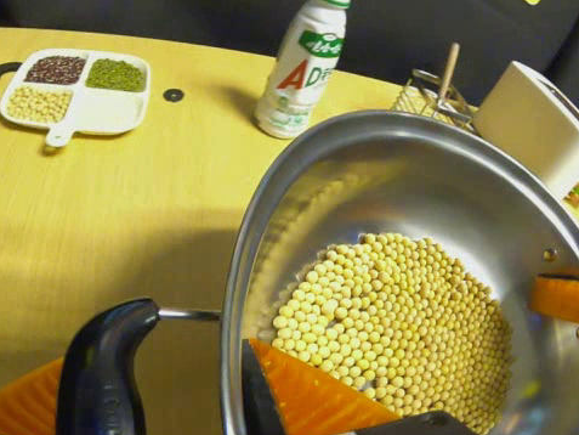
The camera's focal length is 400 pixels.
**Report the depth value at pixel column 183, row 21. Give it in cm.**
Somewhere near 57 centimetres.

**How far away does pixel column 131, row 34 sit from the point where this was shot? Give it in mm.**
Roughly 549 millimetres.

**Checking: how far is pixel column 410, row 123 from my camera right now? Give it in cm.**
Estimated at 21 centimetres.

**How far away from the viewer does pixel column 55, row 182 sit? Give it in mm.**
I'd estimate 297 millimetres.

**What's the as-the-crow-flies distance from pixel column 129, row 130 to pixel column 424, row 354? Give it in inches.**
Looks like 13 inches.

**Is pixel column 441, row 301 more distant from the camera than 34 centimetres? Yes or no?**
No

